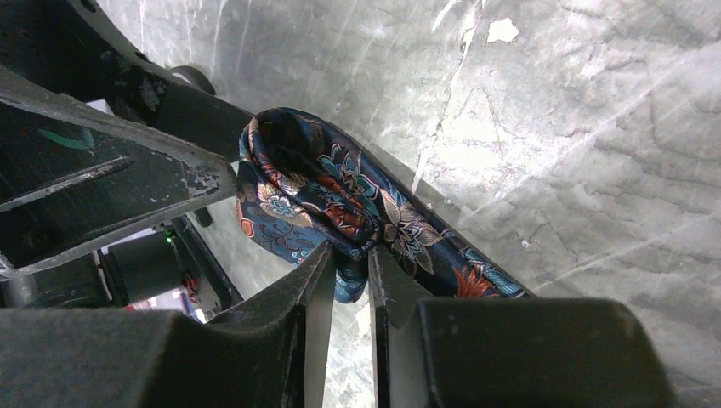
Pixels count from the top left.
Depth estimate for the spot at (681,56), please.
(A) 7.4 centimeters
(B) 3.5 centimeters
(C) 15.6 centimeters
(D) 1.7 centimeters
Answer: A
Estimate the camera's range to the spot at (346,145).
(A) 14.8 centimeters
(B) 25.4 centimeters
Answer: A
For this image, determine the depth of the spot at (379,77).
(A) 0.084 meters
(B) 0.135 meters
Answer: B
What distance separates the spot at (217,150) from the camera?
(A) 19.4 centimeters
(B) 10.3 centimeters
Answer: A
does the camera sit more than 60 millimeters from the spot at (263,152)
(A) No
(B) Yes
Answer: B
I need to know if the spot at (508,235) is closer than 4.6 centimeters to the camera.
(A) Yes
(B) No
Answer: B
